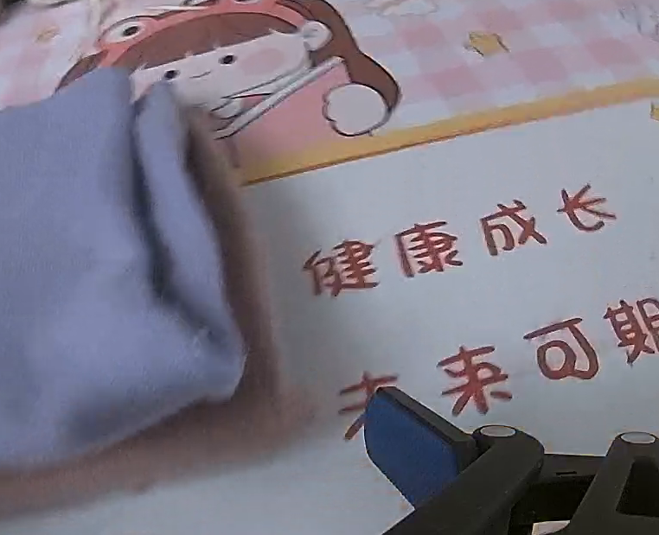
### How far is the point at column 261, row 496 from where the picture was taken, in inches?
Approximately 7.9 in

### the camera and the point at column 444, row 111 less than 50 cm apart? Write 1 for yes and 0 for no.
1

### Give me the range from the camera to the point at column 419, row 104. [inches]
Approximately 12.7 in

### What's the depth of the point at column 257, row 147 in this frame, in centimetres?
Approximately 31.5 cm

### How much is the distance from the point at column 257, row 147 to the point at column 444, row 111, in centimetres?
Approximately 9.7 cm

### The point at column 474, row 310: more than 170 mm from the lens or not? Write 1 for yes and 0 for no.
1

